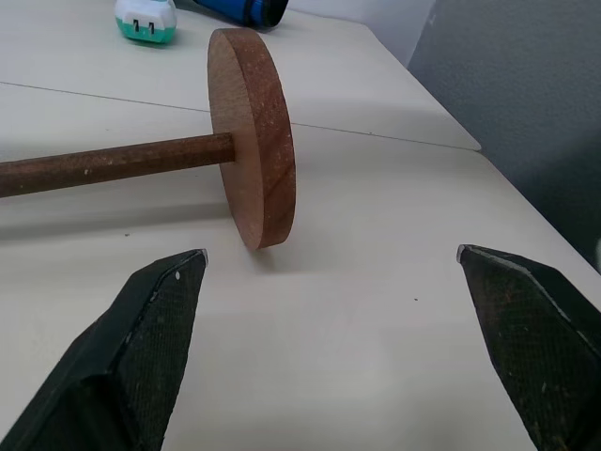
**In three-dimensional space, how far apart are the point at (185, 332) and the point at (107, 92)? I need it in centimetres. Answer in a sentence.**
In the real scene, the point at (185, 332) and the point at (107, 92) are separated by 24.9 cm, point to point.

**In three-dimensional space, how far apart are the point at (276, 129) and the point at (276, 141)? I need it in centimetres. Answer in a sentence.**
In the real scene, the point at (276, 129) and the point at (276, 141) are separated by 0.4 cm, point to point.

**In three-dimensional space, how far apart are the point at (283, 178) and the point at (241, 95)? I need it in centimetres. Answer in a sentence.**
In the real scene, the point at (283, 178) and the point at (241, 95) are separated by 3.5 cm, point to point.

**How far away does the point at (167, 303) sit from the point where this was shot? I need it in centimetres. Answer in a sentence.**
From the lens, the point at (167, 303) is about 7.5 cm away.

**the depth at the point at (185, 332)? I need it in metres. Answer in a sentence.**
From where the picture was taken, the point at (185, 332) is about 0.084 m away.

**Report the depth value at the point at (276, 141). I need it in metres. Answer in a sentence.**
The point at (276, 141) is at a depth of 0.135 m.

